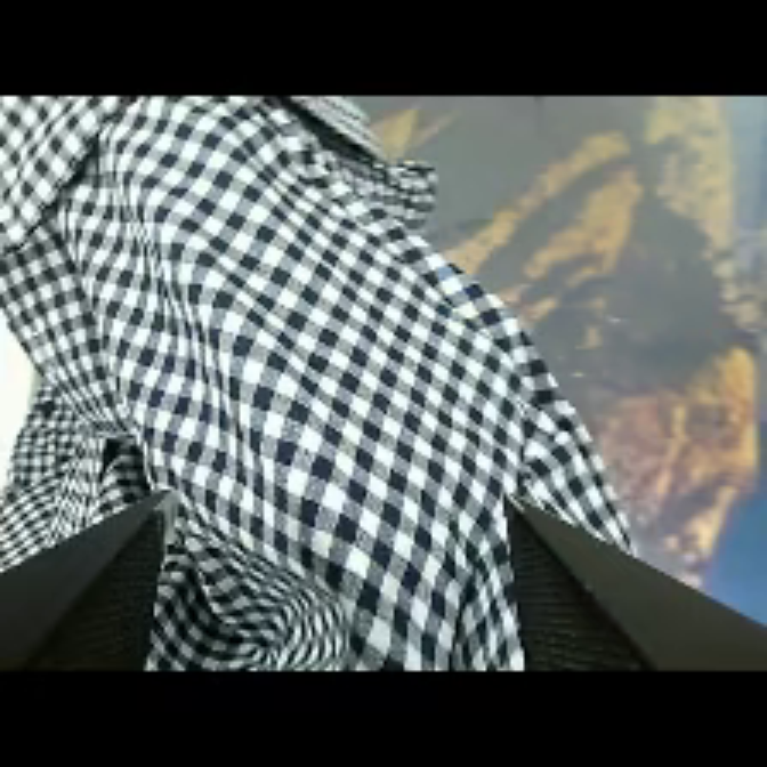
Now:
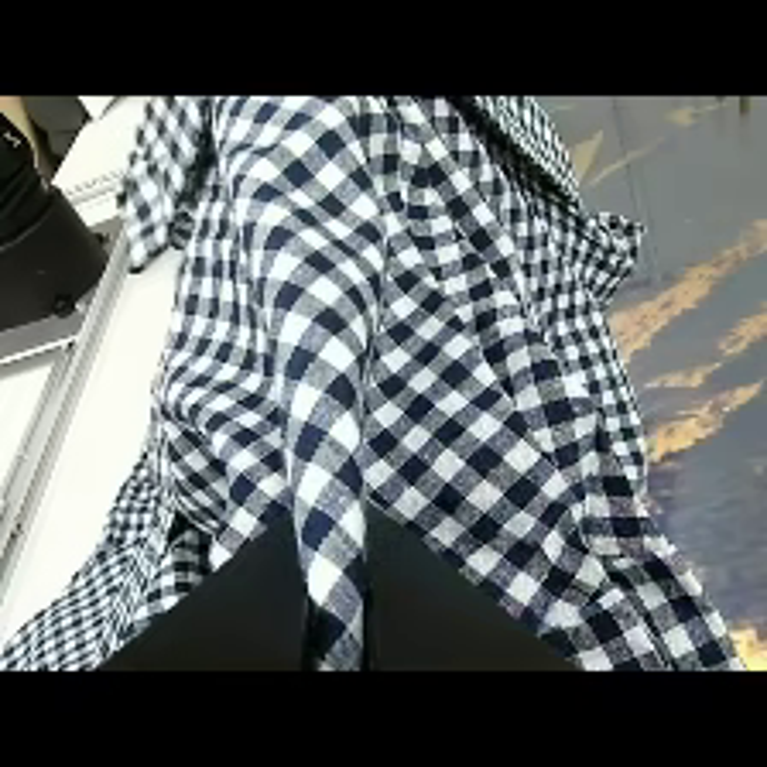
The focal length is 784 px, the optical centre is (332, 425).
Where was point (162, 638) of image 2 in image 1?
on the gripper
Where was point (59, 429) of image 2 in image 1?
out of view
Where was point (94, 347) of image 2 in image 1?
out of view
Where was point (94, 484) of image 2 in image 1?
out of view
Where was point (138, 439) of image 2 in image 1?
[24, 392]
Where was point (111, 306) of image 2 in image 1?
out of view
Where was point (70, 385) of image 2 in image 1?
out of view
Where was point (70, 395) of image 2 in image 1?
out of view
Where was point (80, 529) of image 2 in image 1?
out of view
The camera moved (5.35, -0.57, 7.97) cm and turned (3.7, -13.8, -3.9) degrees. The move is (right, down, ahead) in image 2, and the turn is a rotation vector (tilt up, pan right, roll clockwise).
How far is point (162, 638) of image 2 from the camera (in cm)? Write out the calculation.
Same point in image 1: it moves with the camera, so can't triangulate
Estimated depth ≈ 7.5 cm
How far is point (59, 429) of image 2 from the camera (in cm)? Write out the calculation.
Same point in image 1: out of view, so can't triangulate
Estimated depth ≈ 59.2 cm
